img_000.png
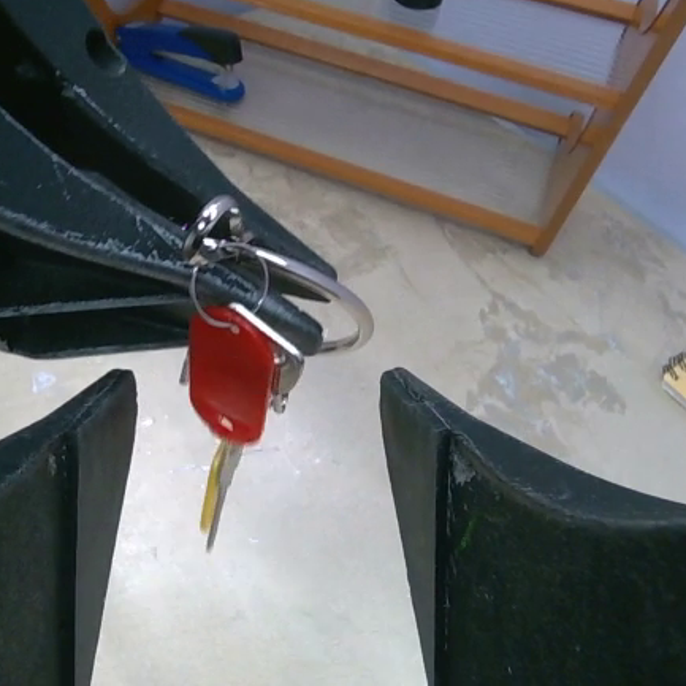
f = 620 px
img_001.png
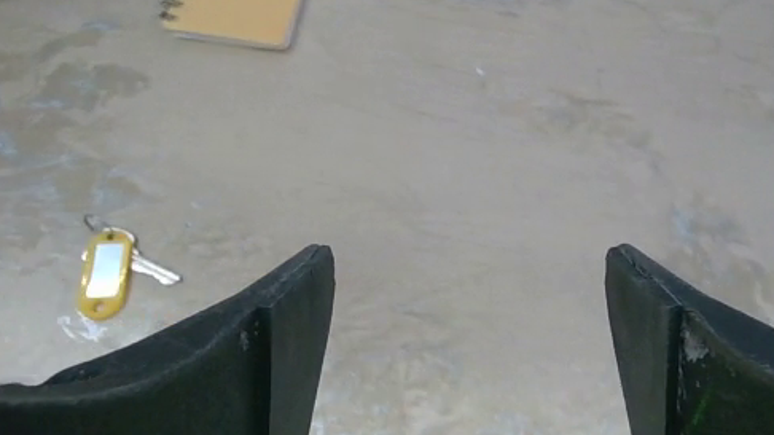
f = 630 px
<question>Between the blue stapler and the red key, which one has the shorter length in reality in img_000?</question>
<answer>the red key</answer>
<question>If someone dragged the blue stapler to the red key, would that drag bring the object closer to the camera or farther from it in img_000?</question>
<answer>closer</answer>
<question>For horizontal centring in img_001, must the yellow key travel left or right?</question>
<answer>right</answer>
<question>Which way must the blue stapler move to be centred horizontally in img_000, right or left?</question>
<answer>right</answer>
